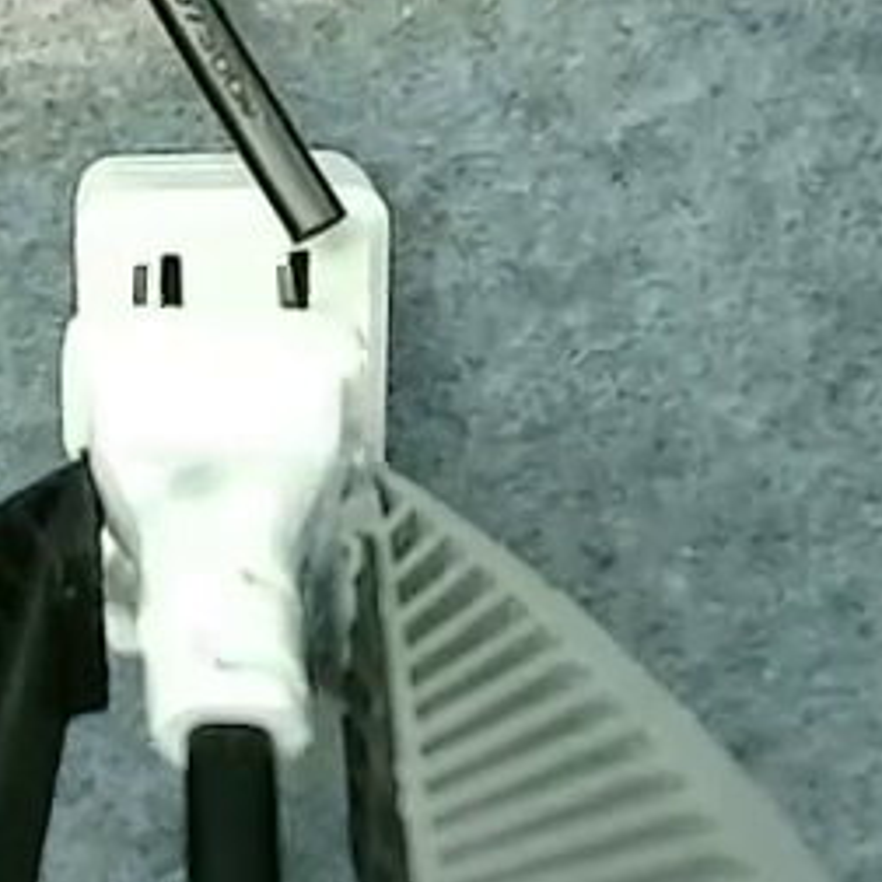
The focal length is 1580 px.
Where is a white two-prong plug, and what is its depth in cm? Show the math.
Position in the image: (225, 348)
Edges: (89, 458), (379, 458)
Apparent span = 379 - 89 = 290 px
Physical span ~ 2.5 cm
Depth = focal length * physical span / apparent span = 1580 * 2.5 / 290 = 13.6 cm
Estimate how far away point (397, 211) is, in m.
0.170
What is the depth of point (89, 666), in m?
0.125
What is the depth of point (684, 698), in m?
0.188
